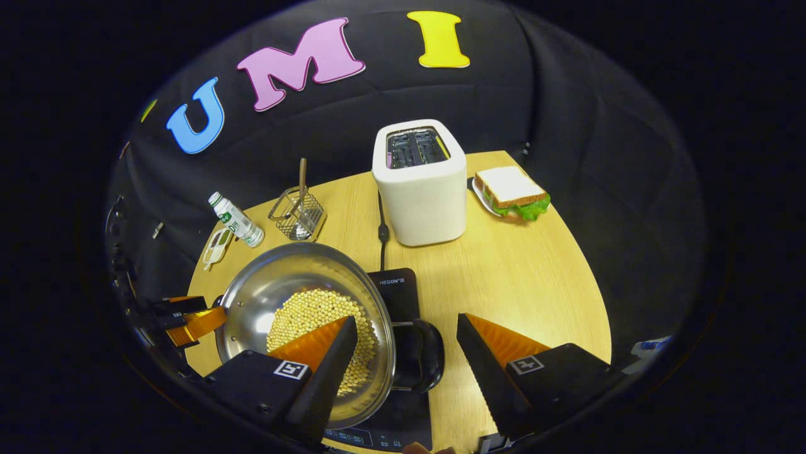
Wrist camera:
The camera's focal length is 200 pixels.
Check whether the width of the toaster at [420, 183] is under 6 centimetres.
no
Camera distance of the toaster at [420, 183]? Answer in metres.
about 0.228 metres
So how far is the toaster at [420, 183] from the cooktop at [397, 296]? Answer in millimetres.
about 160 millimetres
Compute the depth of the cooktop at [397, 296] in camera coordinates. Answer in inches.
about 9.6 inches
